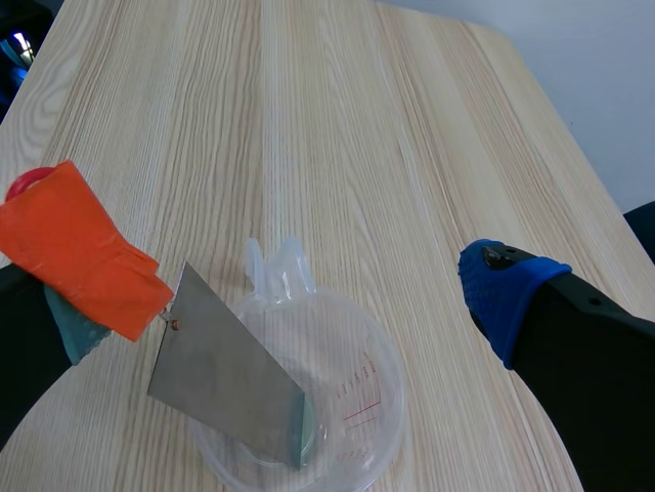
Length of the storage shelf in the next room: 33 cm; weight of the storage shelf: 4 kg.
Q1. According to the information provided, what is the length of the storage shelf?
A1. The storage shelf is 33 cm long.

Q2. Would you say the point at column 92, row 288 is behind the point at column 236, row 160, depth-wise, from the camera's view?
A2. No.

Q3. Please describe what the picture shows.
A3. The picture shows a flat metal blade extending over a clear plastic measuring cup on a light wooden table, with black gripper parts on either side.

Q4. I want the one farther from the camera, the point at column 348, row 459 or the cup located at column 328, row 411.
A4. The cup located at column 328, row 411.

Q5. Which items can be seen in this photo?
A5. The photo shows a clear plastic measuring cup, a flat metal blade, a wooden table, and two black gripper parts with orange and blue coverings.

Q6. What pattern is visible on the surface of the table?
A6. The table has a light wood-grain pattern of fine streaks.

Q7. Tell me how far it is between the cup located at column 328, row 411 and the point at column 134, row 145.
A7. Approx. 261 mm.

